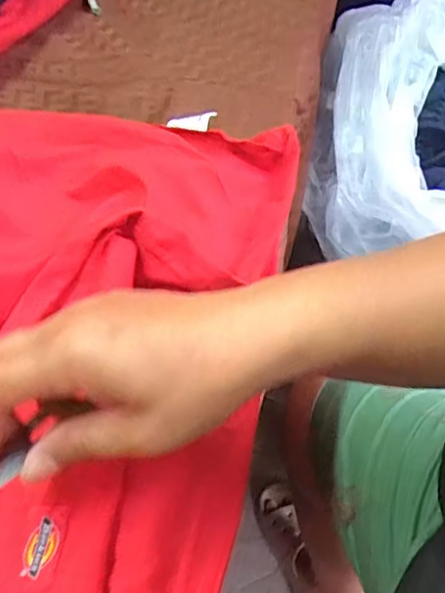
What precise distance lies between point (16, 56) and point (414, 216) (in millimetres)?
388

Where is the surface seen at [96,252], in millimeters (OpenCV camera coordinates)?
(-71, -25, 331)

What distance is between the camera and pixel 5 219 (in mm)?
382

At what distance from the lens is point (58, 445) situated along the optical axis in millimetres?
237

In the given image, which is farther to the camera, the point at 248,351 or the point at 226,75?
the point at 226,75

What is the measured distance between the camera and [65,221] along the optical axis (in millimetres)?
393

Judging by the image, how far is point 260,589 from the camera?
0.871 m

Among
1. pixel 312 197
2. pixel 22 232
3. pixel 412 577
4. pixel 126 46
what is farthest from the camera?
pixel 312 197

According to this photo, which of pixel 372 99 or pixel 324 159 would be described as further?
pixel 324 159

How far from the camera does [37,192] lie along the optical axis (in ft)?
1.300

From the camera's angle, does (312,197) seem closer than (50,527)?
No

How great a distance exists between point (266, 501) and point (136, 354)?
2.531ft

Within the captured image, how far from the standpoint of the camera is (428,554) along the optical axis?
1.073 feet

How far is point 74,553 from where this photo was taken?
26.9 centimetres

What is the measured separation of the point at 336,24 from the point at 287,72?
255mm

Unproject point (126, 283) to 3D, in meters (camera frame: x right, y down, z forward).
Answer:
(-0.055, -0.007, 0.338)

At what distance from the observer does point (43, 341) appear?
0.225 meters

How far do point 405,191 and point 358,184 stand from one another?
71 mm

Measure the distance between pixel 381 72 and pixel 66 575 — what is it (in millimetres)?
475

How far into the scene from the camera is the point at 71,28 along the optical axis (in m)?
0.575

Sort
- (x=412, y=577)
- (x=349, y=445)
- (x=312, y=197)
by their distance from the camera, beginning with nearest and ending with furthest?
1. (x=412, y=577)
2. (x=349, y=445)
3. (x=312, y=197)

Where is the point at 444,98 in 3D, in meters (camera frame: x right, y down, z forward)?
(0.315, -0.281, 0.807)

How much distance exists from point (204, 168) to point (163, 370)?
0.215 metres
